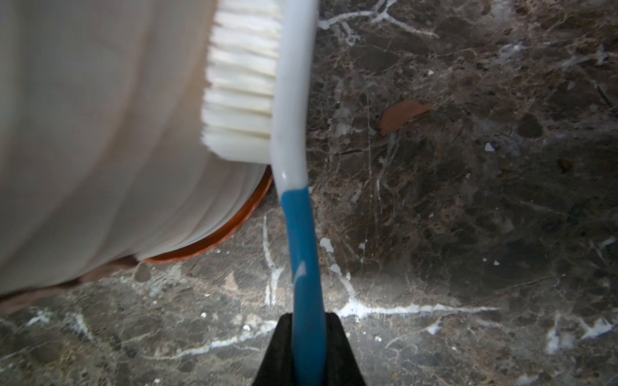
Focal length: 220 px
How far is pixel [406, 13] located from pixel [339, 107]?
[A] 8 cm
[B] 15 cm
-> [A] 8 cm
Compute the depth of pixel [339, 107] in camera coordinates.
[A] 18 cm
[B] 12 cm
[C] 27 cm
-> [A] 18 cm
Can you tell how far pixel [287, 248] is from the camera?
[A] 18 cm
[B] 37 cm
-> [A] 18 cm
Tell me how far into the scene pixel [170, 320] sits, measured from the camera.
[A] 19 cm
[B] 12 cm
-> [A] 19 cm
